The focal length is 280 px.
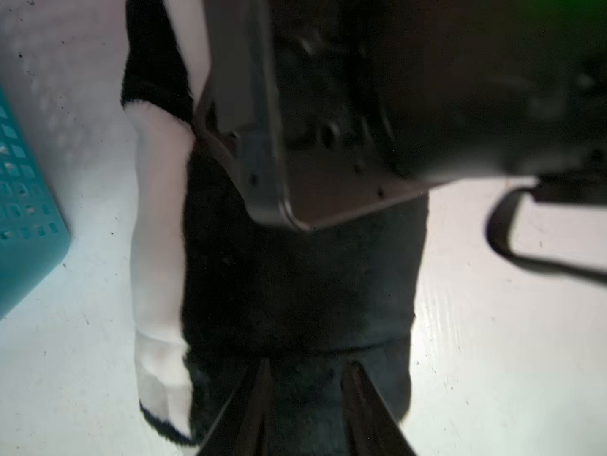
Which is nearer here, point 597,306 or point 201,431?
point 201,431

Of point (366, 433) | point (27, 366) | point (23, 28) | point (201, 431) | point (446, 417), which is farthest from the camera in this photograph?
point (446, 417)

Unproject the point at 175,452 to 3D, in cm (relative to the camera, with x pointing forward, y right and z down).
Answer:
(21.2, -9.4, 15.2)

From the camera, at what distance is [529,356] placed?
0.776 ft

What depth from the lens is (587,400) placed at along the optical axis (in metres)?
0.251

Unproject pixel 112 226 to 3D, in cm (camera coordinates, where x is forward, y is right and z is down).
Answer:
(18.3, -12.4, -0.1)

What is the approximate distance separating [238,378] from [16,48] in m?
0.215

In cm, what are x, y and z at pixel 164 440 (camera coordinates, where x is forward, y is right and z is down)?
(21.0, -10.0, 14.3)

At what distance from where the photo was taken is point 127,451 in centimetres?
20.7

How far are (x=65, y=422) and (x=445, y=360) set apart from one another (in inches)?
10.99

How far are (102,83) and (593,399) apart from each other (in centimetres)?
44.2

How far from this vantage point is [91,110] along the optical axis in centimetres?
17.1

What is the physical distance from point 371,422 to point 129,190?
0.182m

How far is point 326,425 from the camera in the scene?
120 mm

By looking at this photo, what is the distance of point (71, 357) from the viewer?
0.631 ft

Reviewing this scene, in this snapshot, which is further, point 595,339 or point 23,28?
point 595,339

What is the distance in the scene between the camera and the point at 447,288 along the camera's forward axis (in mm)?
218

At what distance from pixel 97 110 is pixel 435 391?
30.5 centimetres

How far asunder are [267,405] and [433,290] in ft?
0.546

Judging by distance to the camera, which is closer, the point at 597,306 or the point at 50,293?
the point at 50,293

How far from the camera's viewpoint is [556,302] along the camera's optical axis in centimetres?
23.2

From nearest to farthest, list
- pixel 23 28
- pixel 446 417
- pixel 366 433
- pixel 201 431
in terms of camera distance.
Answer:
1. pixel 366 433
2. pixel 201 431
3. pixel 23 28
4. pixel 446 417

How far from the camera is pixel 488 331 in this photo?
228mm
